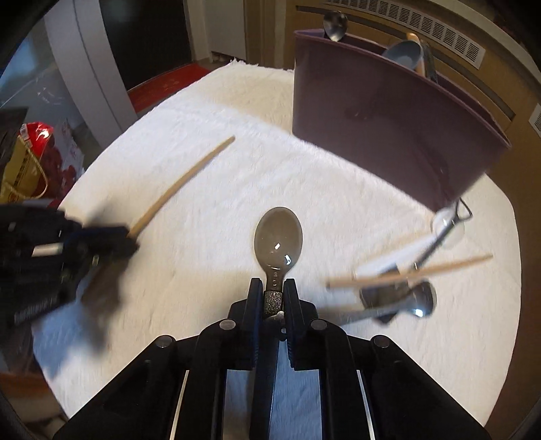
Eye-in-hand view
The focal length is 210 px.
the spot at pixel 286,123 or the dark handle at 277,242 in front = The dark handle at 277,242.
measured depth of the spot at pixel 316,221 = 15.0 cm.
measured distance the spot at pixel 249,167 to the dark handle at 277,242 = 7.6 cm.
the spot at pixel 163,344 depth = 6.4 cm.
